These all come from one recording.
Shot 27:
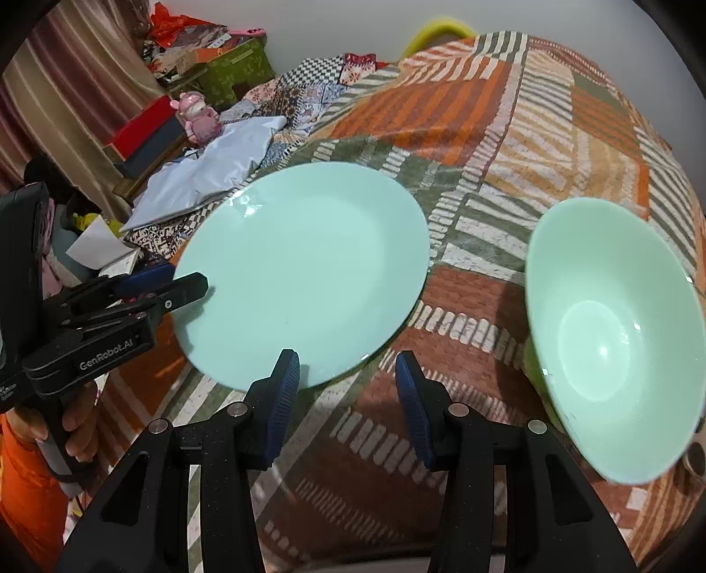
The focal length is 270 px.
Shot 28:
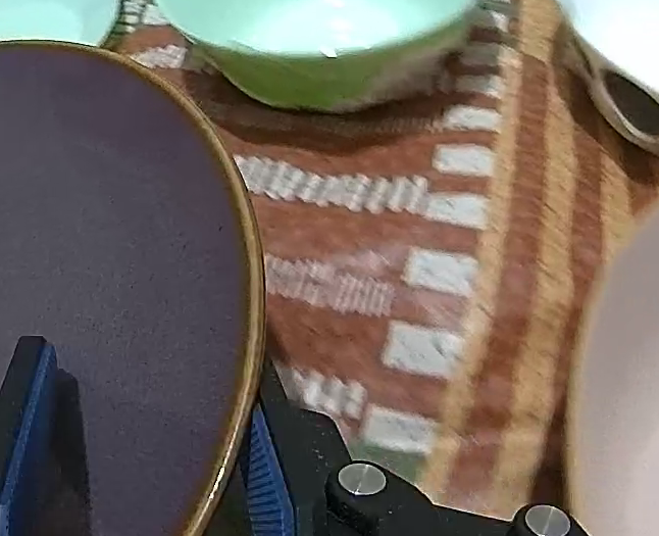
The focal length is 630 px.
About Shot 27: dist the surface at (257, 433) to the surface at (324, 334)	3.1 inches.
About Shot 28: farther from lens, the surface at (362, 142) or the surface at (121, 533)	The surface at (362, 142).
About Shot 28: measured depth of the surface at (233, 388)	4.0 inches.
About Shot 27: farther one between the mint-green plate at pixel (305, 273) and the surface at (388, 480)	The mint-green plate at pixel (305, 273).
